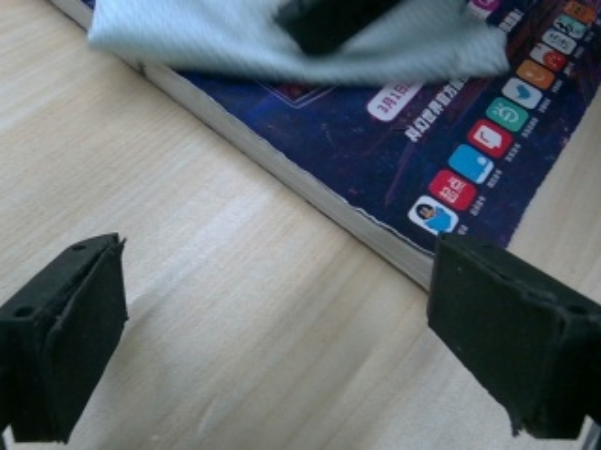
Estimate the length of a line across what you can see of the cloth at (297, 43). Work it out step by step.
True size ≈ 15.0 cm
Edges: (91, 43), (504, 43)
Size in pixels = 504 - 91 = 413 px
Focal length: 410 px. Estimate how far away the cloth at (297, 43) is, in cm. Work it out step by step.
Depth = focal length * true size / size in pixels = 410 * 15.0 / 413 = 14.9 cm
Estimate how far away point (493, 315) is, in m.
0.07
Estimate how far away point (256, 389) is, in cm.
10.7
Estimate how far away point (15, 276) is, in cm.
11.4
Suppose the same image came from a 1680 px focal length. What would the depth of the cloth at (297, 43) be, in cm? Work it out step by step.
Depth = focal length * true size / size in pixels = 1680 * 15.0 / 413 = 61.0 cm
